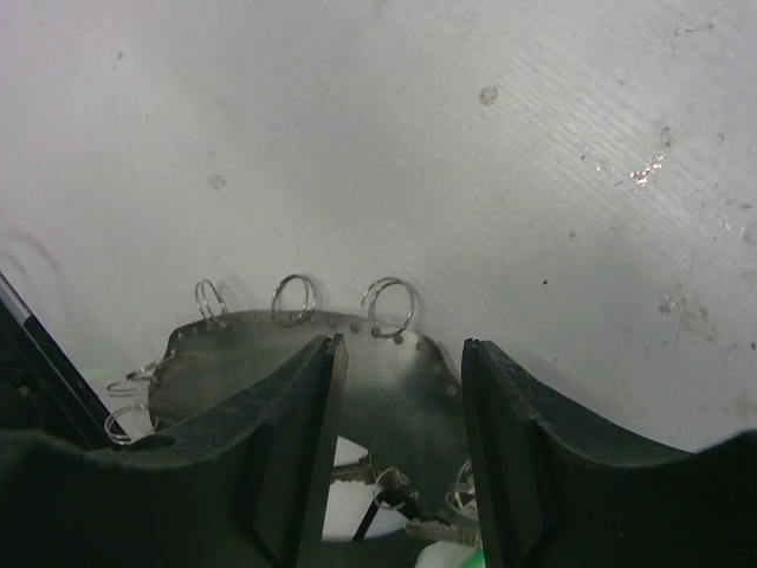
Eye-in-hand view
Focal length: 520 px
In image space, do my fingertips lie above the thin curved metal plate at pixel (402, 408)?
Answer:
Yes.
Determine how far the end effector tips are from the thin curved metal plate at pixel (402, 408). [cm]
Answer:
That's about 6.0 cm.
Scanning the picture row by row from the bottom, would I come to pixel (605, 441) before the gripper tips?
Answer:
Yes.
